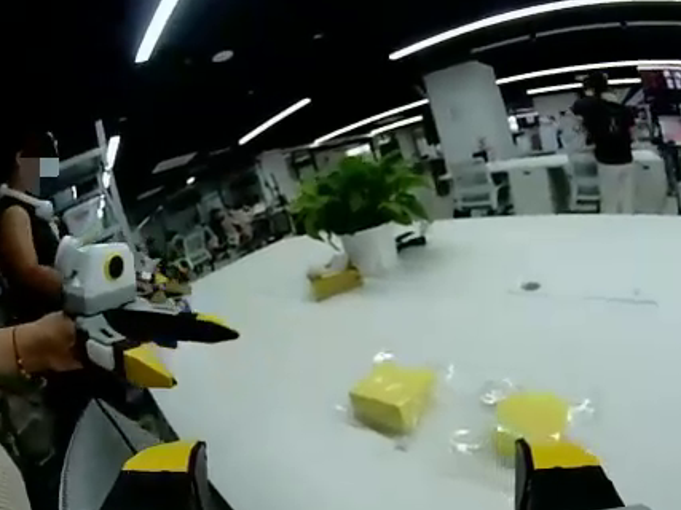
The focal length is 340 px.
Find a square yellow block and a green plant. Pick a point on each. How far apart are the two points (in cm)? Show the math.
Square yellow block: pixel (391, 397), depth ≈ 36.8 cm
Green plant: pixel (362, 195), depth ≈ 81.5 cm
Difference in the image plane ≈ 36.9 cm
Depth difference = 81.5 - 36.8 = 44.7 cm
Total distance = sqrt(difference in the image plane^2 + depth difference^2) = sqrt(36.9^2 + 44.7^2) = 58.0 cm
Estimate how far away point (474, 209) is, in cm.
334.9
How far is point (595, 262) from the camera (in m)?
0.60
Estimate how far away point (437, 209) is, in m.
4.41
